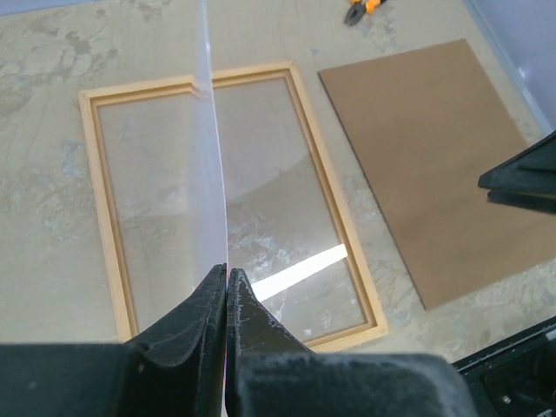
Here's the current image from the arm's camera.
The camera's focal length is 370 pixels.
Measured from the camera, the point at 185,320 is 0.087 m away.
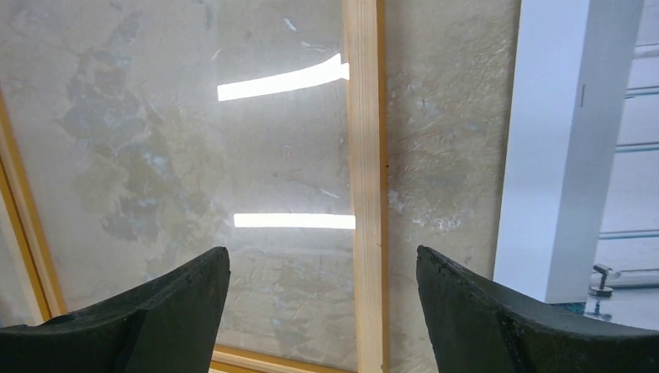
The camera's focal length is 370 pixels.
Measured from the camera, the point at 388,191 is 0.212 m away.
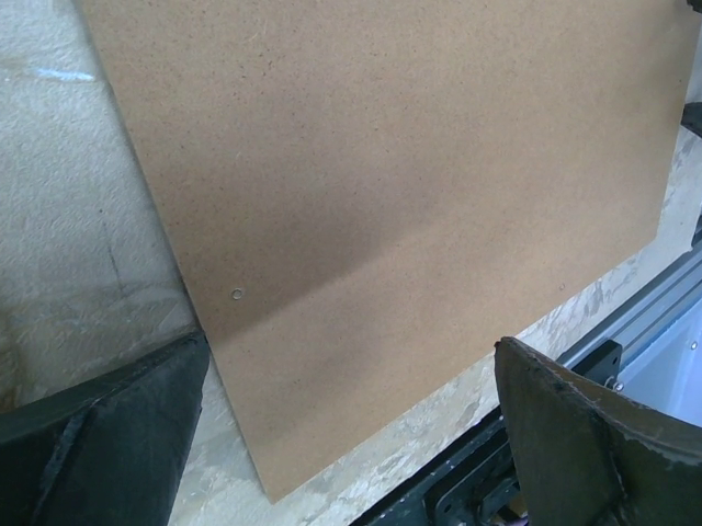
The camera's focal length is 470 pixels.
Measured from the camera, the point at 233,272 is 0.150 m away.
